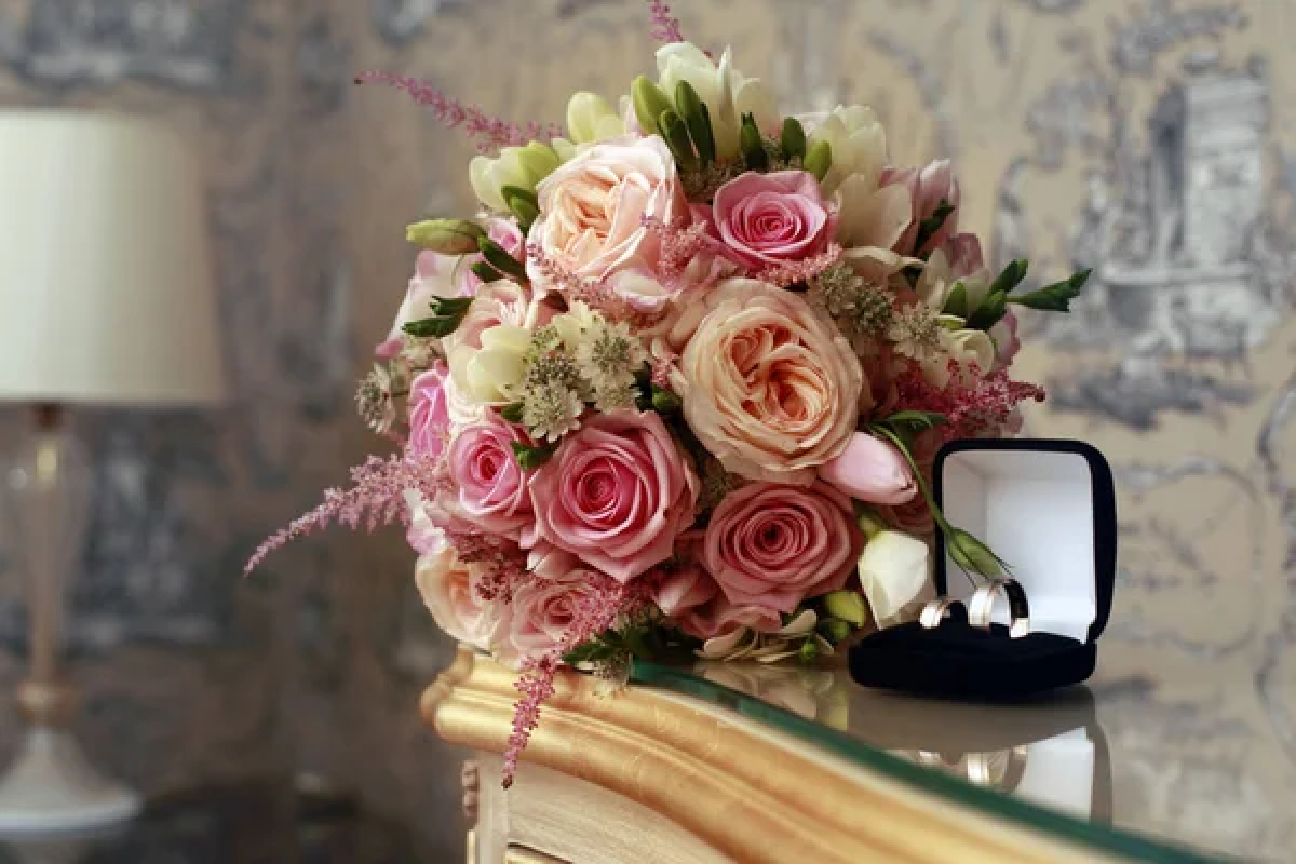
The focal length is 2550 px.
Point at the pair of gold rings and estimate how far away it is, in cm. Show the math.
Pixel: (983, 608)
Endpoints: (919, 616), (1029, 605)
Apparent size = sqrt((1029 - 919)**2 + (616 - 605)**2) = 111 px
Real size ~ 3.5 cm
Depth = focal length * real size / apparent size = 2550 * 3.5 / 111 = 80.4 cm
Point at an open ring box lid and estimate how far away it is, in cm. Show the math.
Pixel: (1037, 554)
Endpoints: (947, 694), (1081, 443)
Apparent size = sqrt((1081 - 947)**2 + (694 - 443)**2) = 285 px
Real size ~ 9.2 cm
Depth = focal length * real size / apparent size = 2550 * 9.2 / 285 = 82.3 cm
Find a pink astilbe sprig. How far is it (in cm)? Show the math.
Pixel: (577, 633)
Endpoints: (504, 787), (618, 582)
Apparent size = sqrt((618 - 504)**2 + (787 - 582)**2) = 235 px
Real size ~ 7.8 cm
Depth = focal length * real size / apparent size = 2550 * 7.8 / 235 = 84.6 cm
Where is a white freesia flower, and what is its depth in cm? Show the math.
Pixel: (860, 178)
Endpoints: (839, 106), (884, 247)
Apparent size = sqrt((884 - 839)**2 + (247 - 106)**2) = 148 px
Real size ~ 5.2 cm
Depth = focal length * real size / apparent size = 2550 * 5.2 / 148 = 89.6 cm
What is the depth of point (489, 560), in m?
0.890
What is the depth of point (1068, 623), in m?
0.832
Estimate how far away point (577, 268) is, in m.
0.874
